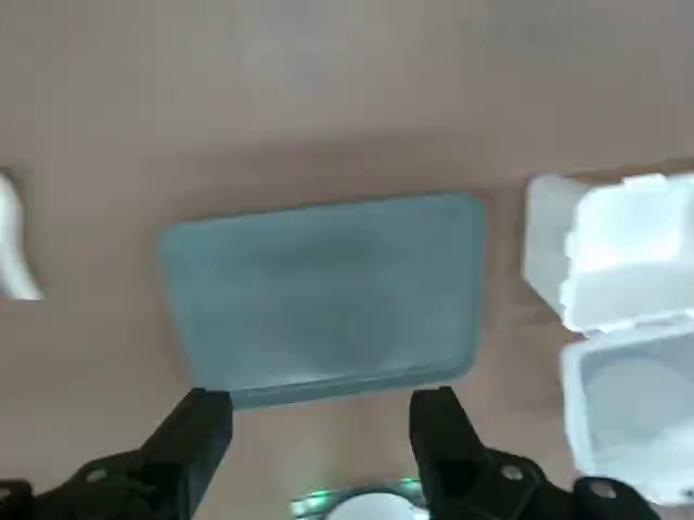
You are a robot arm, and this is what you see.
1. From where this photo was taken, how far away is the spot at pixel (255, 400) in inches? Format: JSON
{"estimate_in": 21}
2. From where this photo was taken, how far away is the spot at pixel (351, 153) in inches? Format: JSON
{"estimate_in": 17}
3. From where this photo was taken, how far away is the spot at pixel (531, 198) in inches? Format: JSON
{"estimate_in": 18}
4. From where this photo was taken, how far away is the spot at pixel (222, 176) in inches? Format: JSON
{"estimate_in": 17}
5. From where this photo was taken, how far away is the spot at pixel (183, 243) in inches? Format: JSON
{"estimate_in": 18}
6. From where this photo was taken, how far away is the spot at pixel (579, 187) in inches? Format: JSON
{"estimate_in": 15}
